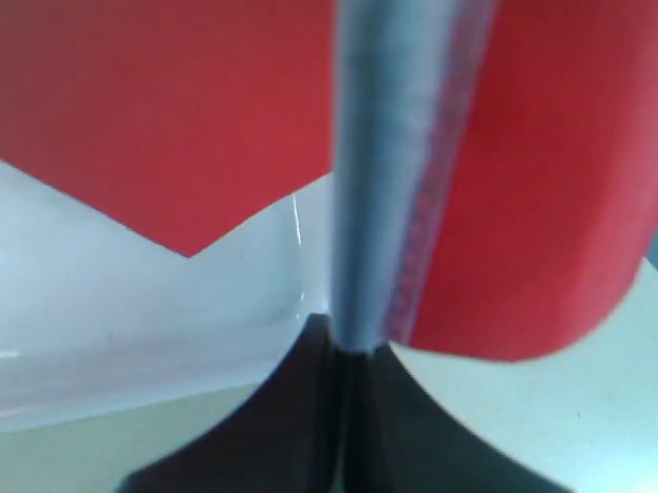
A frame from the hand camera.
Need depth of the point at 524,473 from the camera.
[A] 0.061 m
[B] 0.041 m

A

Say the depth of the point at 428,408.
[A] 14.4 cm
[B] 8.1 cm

B

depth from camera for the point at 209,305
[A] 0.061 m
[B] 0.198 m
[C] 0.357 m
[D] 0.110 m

B

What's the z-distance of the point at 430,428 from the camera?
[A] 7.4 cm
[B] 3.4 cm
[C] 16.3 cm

A

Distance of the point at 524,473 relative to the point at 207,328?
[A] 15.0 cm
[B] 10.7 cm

A

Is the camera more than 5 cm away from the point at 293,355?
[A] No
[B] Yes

B

